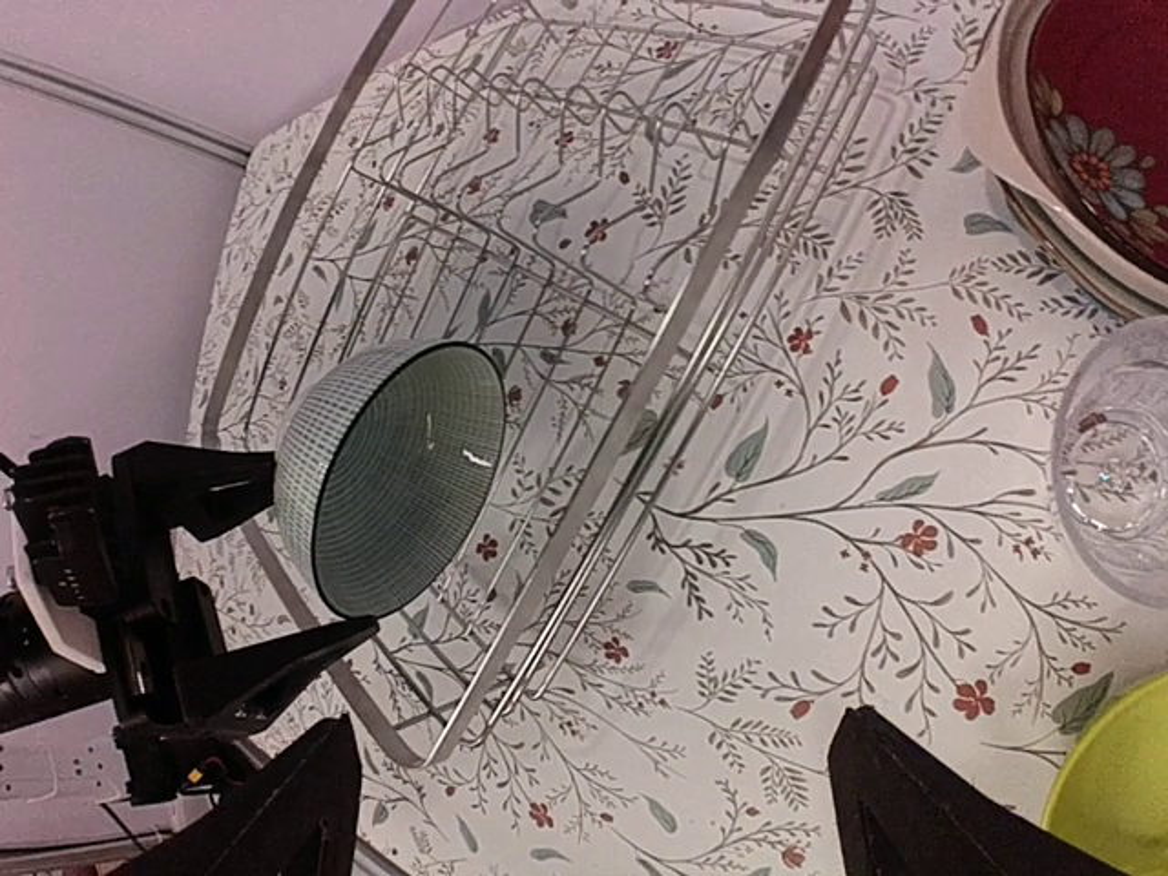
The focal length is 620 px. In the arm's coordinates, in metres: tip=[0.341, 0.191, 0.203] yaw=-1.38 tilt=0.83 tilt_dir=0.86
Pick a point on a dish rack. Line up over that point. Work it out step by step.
Dish rack: at (577, 190)
Going straight down, the gripper lands at: (841, 612)
Offset right in the picture ≈ -0.134 m
Offset up in the picture ≈ 0.250 m
Picture right, in the arm's axes = (cos(yaw), sin(yaw)) = (cos(-1.38), sin(-1.38)) = (0.190, -0.982)
Picture up, in the arm's axes = (-sin(yaw), cos(yaw)) = (0.982, 0.190)
Move = offset right × picture right + offset up × picture up = -0.134 × (0.190, -0.982) + 0.250 × (0.982, 0.190) = (0.220, 0.179) m
Target = tip + move = (0.341, 0.191) + (0.220, 0.179) = (0.561, 0.370) m
Length of the move = √(0.220² + 0.179²) = 0.284 m
Lined up already (within 0.02 m)? 0.284 ≥ 0.02, so no
